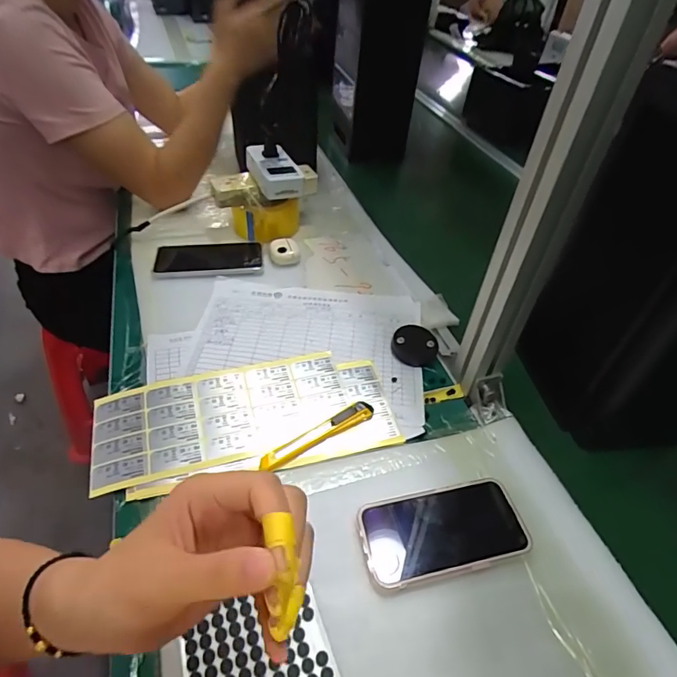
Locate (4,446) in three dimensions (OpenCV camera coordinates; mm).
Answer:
(-960, 312, 1332)

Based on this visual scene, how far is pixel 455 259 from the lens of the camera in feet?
3.730

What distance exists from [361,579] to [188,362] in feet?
1.033

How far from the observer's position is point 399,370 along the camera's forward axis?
0.578 m

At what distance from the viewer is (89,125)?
2.265 ft

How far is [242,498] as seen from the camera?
216 mm

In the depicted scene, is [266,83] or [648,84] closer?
[648,84]

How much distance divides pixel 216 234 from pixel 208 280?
0.414 feet

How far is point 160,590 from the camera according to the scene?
196 millimetres

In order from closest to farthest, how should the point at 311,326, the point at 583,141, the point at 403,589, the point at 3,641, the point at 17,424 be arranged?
the point at 3,641, the point at 583,141, the point at 403,589, the point at 311,326, the point at 17,424

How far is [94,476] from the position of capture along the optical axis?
45.8 cm

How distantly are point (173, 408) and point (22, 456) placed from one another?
1.088 meters

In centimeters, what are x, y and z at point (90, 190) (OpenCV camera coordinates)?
(-45.5, -27.1, 84.9)

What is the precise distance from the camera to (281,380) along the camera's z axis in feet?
1.807

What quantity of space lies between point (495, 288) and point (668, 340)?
15.9cm

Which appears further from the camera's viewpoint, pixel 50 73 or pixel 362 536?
pixel 50 73

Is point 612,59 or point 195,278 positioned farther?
point 195,278

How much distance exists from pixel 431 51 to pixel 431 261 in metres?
1.265

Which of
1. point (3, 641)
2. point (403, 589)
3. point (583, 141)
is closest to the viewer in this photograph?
point (3, 641)

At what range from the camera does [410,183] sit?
1.085 meters

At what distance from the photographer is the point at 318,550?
1.352ft

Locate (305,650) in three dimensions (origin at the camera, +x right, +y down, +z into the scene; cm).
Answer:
(-1.5, 14.1, 20.9)

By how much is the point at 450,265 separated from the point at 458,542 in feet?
2.721
